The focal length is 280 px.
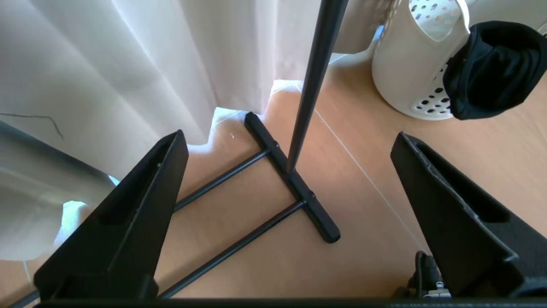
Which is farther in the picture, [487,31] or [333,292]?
[333,292]

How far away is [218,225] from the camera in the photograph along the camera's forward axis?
27.92 inches

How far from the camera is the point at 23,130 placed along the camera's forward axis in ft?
1.229

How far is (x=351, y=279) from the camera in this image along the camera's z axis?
66.5 centimetres

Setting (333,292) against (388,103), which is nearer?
(333,292)

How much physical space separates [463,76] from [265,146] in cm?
46.3

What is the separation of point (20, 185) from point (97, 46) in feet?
1.058

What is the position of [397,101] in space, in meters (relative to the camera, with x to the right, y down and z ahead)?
(0.357, -0.149, 0.790)

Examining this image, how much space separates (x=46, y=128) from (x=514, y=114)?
45.09 inches

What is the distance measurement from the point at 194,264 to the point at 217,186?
20.1cm

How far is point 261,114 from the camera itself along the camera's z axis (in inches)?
31.17

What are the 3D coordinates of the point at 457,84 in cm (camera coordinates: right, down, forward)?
(34.7, -12.9, 51.6)

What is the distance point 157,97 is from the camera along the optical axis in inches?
20.26

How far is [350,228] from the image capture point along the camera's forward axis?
708 mm

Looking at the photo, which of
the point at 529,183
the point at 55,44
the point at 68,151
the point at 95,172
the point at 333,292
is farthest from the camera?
the point at 529,183

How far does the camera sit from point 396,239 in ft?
2.295

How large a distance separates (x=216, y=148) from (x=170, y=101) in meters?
0.274

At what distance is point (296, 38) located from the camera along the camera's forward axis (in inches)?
26.34

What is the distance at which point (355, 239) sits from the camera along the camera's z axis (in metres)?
0.699

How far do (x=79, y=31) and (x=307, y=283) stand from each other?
0.650 meters

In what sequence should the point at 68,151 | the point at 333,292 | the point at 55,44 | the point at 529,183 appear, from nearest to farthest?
the point at 55,44
the point at 68,151
the point at 333,292
the point at 529,183

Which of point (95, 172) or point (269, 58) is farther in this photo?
point (269, 58)

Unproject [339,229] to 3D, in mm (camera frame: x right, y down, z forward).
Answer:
(174, 192, 706)
